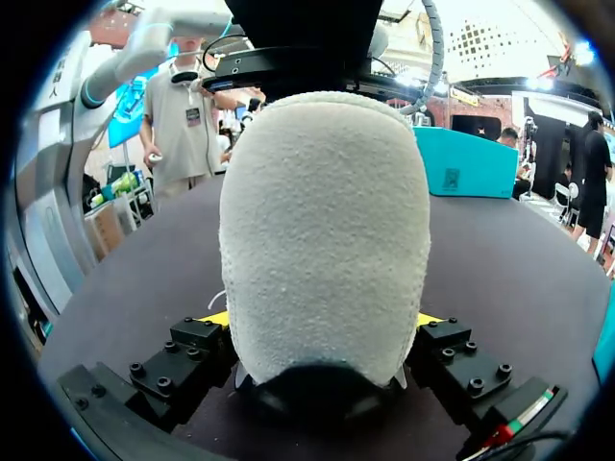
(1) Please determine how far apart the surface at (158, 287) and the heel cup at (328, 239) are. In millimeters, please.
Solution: About 215 mm.
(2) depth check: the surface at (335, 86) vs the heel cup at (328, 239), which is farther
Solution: The surface at (335, 86).
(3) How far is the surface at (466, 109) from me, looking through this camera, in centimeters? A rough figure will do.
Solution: About 382 cm.
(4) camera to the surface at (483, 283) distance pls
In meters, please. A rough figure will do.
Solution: About 0.15 m.
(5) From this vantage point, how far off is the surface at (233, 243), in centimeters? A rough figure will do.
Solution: About 6 cm.
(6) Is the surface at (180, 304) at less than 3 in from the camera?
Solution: No.
